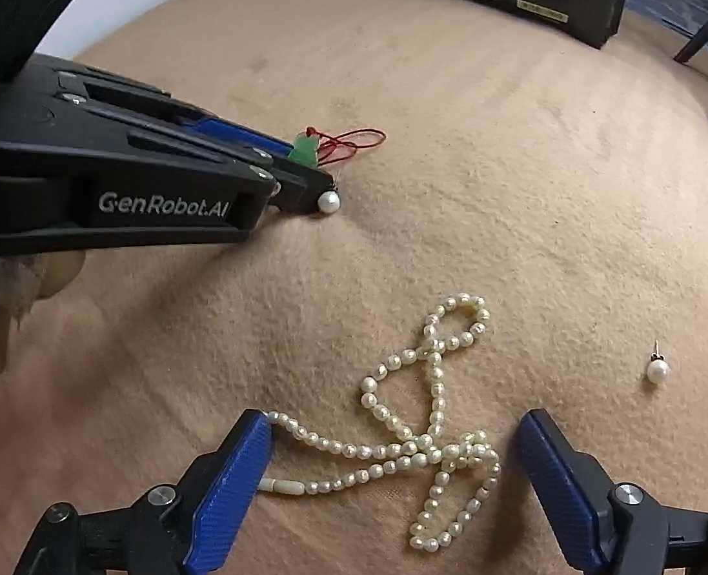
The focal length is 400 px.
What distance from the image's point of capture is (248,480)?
3.56 inches

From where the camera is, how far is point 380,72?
210 millimetres

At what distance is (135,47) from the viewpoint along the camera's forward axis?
290 millimetres

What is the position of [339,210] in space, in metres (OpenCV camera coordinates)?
(-0.006, -0.030, 0.154)

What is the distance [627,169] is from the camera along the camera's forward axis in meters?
0.16

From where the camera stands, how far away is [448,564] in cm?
8.8

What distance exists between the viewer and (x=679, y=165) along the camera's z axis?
0.16 m

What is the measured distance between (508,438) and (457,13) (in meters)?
0.32

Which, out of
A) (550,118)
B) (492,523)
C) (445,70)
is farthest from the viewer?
(445,70)

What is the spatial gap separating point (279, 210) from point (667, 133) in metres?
0.23

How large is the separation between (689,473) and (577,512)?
0.07 m

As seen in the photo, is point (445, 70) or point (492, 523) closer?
point (492, 523)

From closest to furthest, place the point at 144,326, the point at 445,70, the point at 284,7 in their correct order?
the point at 144,326, the point at 445,70, the point at 284,7

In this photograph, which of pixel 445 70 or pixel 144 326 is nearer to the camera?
pixel 144 326

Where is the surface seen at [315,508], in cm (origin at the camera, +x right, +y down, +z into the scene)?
(-1.2, 6.2, 10.0)

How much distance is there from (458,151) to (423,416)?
4.61 inches

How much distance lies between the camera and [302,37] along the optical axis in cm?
24.8

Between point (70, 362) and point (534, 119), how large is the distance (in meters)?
0.25

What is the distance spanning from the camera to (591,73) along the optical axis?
213mm

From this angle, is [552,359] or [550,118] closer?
[552,359]

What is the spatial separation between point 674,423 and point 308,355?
0.13m

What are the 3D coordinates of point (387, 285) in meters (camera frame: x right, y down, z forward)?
(0.011, -0.001, 0.134)

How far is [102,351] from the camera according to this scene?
133mm
